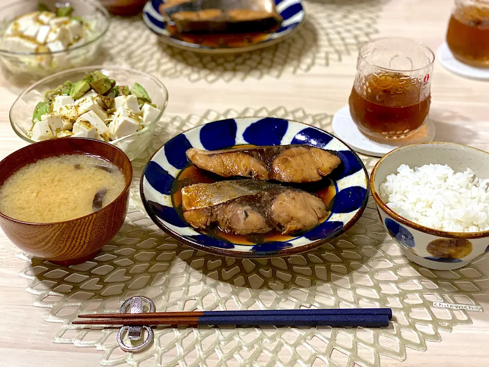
**How far does the camera sit from the chopstick pair?
A) 1076 millimetres B) 536 millimetres**
B) 536 millimetres

**What's the z-distance of the glass bowl of tofu salad at (91,106) from the camera?
A) 373 millimetres B) 659 millimetres**
B) 659 millimetres

**how far away is the spot at (17,197) from the camera in this shot
A) 568 millimetres B) 276 millimetres**
A) 568 millimetres

**Camera distance of the spot at (420,81)?
A) 671 millimetres B) 162 millimetres C) 330 millimetres D) 80 millimetres**
A) 671 millimetres

**Camera-wise, the spot at (325,100) or the spot at (13,268), which is closer?
A) the spot at (325,100) B) the spot at (13,268)**
B) the spot at (13,268)

